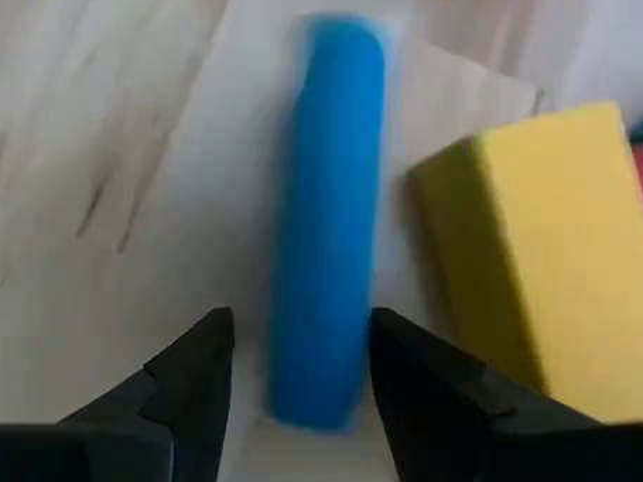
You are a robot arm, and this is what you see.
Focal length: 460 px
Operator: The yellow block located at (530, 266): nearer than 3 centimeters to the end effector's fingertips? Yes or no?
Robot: No.
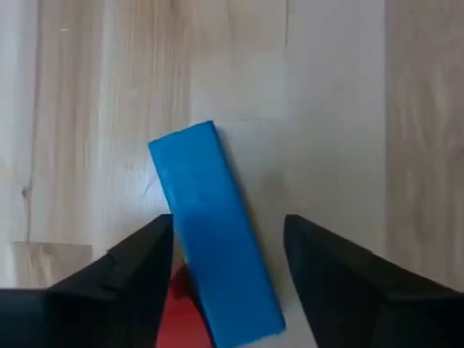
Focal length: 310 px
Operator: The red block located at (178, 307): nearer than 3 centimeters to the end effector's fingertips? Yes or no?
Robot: No.
